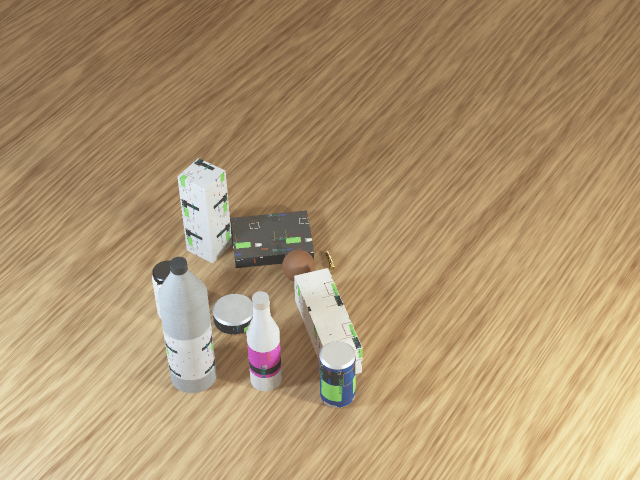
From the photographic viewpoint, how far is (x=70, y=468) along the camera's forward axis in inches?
84.32

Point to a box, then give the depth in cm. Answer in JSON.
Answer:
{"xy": [325, 312], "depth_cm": 229.9}

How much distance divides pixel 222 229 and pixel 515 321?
2.056 feet

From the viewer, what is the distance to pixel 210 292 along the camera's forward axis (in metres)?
2.440

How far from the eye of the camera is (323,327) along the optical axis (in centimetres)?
227.2

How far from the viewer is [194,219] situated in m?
2.435

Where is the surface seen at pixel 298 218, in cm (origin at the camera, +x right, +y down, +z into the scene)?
(-4.6, -4.6, 255.0)

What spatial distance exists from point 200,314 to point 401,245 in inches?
22.62

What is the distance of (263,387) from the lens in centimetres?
225.1

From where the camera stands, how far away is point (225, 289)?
2.445m

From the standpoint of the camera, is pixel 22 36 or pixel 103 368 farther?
pixel 22 36

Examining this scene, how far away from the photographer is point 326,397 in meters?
2.215

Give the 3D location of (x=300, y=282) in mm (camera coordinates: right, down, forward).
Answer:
(-38, 84, 2355)

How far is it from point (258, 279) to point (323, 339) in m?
0.273

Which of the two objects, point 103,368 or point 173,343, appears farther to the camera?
point 103,368

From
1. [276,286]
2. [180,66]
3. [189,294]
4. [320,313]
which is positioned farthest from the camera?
[180,66]

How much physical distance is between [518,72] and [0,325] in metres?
1.390

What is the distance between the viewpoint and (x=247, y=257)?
246.9cm
